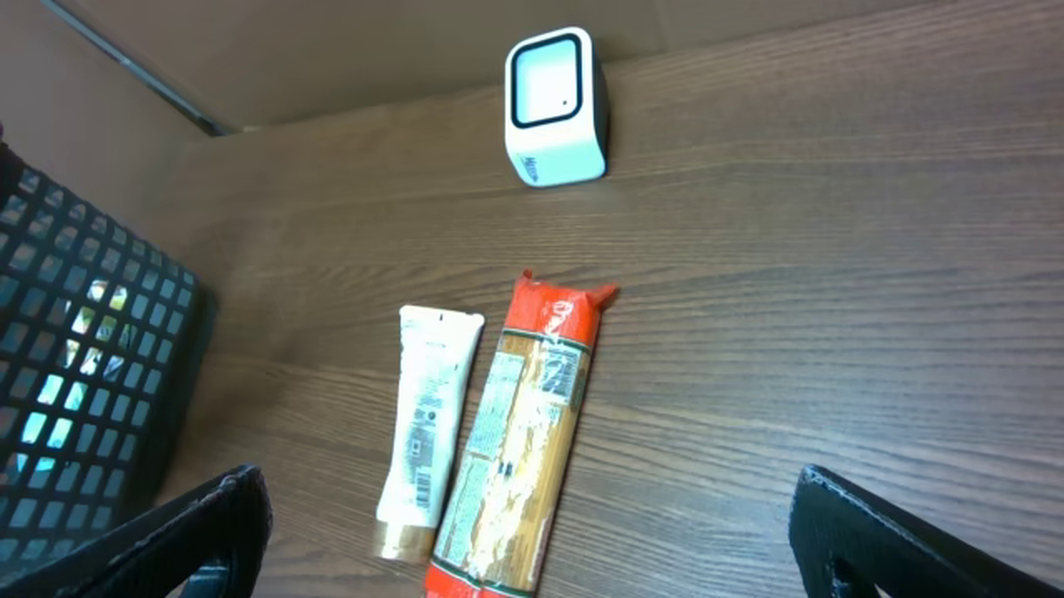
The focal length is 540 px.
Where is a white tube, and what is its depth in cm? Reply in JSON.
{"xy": [438, 331], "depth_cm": 46.9}
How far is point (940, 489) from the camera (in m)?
0.312
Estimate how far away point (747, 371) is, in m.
0.387
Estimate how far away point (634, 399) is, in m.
0.414
